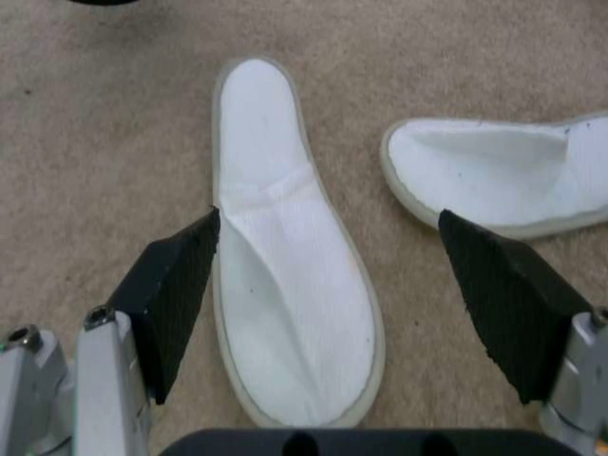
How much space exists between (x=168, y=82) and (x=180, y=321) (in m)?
0.32

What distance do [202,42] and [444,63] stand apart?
30.1cm

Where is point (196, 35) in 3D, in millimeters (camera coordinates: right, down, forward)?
(-141, -188, 391)

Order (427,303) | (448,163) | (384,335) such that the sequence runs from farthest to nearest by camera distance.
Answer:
(448,163) > (427,303) > (384,335)

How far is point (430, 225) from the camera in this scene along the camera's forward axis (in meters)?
0.24

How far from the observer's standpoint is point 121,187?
11.01 inches

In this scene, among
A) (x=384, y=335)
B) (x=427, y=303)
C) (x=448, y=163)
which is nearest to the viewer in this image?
(x=384, y=335)

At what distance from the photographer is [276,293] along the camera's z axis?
0.660ft

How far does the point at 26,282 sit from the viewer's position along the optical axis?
0.24m

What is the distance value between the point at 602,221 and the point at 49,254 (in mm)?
457

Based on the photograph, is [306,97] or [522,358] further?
[306,97]

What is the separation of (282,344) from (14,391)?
0.14 metres

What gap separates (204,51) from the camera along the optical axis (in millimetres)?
375

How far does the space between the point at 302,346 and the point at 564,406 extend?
13.1 centimetres

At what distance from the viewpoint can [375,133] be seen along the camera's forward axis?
0.31 metres

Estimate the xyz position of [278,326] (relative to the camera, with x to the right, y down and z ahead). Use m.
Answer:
(-0.017, 0.047, 0.193)

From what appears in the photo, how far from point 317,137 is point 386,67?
0.404 ft

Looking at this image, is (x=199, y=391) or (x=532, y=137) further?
(x=532, y=137)

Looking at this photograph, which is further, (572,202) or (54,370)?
(572,202)

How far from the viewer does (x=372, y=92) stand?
1.105ft

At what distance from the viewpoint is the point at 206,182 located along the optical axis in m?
0.28

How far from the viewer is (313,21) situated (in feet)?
1.32

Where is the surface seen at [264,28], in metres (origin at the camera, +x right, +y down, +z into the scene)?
(-0.053, -0.196, 0.396)
